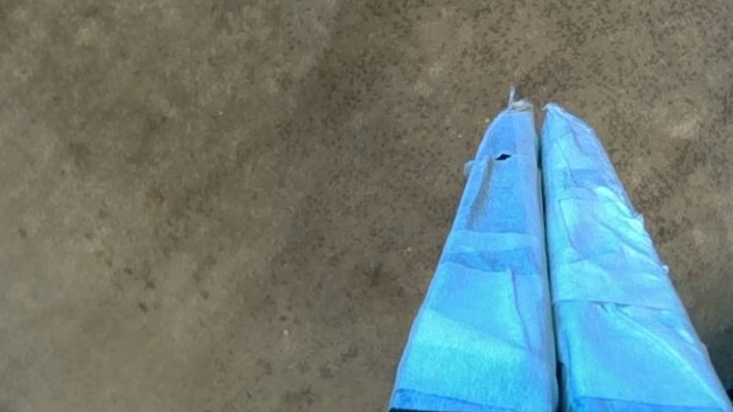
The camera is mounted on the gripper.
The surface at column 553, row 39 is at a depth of 47.6 cm.
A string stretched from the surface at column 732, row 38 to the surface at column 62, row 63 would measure 50.4 cm.
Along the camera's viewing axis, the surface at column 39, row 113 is 55.4 cm out.
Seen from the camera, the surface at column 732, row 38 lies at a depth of 45.3 cm.
